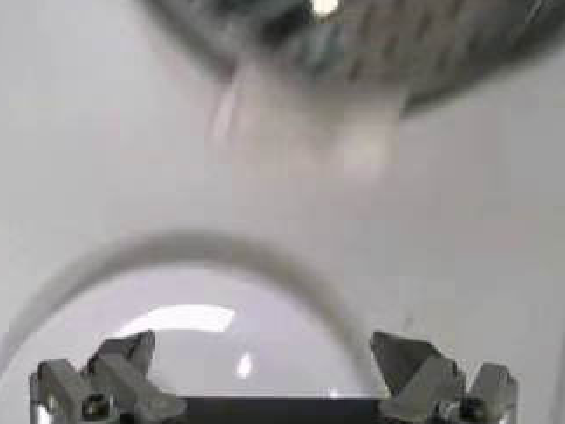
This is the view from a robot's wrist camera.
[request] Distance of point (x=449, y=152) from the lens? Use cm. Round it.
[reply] Around 50 cm.
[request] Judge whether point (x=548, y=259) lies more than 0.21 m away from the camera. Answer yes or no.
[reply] Yes.
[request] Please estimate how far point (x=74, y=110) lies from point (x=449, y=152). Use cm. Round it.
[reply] Around 32 cm.
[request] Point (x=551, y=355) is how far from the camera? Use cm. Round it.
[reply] Around 52 cm.
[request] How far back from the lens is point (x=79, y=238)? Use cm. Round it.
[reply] Around 45 cm.
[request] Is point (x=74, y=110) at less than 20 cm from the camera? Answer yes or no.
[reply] No.
